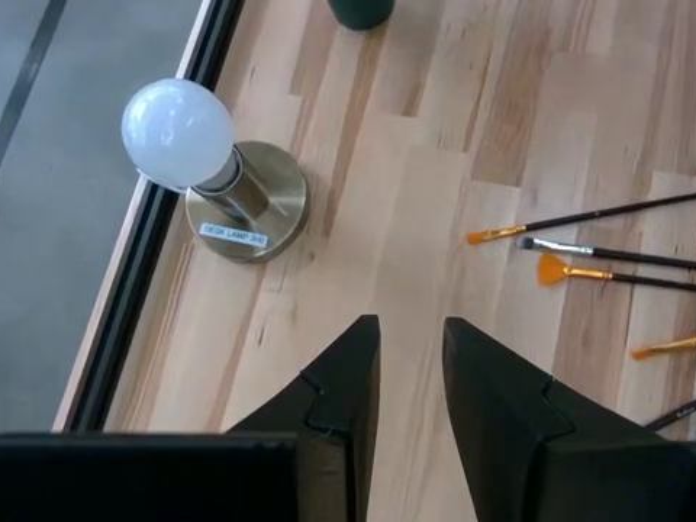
Nudge the white ball lamp at <241, 181> a little rightward in the picture: are the brush at <557, 270> and the white ball lamp at <241, 181> then closer together or further apart? closer together
If a hand at the photo's centre retreats from the thin paintbrush at <502, 232>, does it go right or left? left
Which side of the frame, left or right, is free of the thin paintbrush at <502, 232>? left
Which direction word would mislead someone about where the brush at <557, 270> is relative to the white ball lamp at <241, 181>, left or right? left
